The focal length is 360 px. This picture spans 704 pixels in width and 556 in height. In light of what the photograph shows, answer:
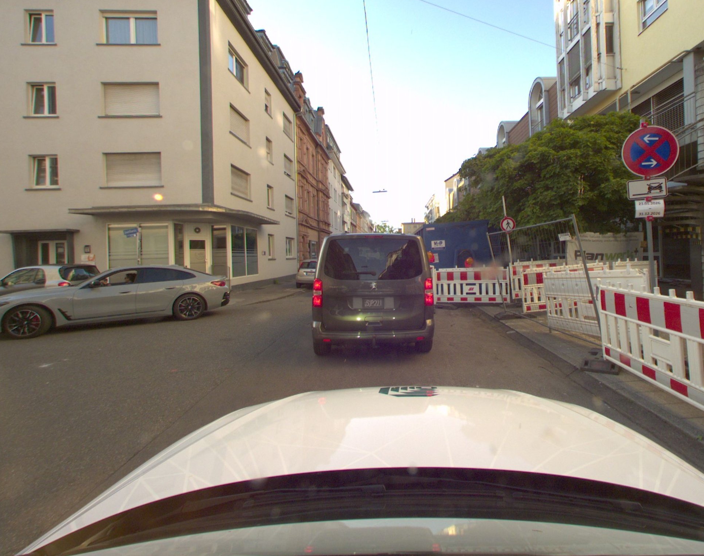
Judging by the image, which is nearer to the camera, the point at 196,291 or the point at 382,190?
the point at 196,291

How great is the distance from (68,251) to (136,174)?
3.74 metres

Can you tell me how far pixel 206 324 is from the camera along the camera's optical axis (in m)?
9.11

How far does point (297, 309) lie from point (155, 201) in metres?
8.07

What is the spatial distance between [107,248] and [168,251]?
2.34 m

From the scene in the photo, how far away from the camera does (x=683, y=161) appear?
9561 mm

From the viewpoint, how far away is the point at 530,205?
8.56 meters

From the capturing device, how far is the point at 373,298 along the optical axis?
5.19 metres

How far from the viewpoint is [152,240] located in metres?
15.0

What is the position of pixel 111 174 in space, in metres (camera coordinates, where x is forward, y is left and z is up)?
(15.05, 9.14, 4.02)

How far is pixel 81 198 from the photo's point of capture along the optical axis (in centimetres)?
1502

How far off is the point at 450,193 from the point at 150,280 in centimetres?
5276

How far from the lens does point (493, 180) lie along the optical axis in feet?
32.3

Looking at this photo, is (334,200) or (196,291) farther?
(334,200)

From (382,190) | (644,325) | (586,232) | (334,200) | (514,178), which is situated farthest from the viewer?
(334,200)

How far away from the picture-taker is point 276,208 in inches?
876

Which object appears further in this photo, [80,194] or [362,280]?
[80,194]

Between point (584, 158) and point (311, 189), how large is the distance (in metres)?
26.0

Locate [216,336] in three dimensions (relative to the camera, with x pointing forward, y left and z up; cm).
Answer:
(761, 260, -111)

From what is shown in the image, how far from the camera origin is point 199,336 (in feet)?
25.5

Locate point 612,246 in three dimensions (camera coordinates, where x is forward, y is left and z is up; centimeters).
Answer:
(906, -738, 87)

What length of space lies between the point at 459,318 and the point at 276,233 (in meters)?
15.9

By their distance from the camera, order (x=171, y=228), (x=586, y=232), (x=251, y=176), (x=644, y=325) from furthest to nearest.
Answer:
(x=251, y=176)
(x=171, y=228)
(x=586, y=232)
(x=644, y=325)
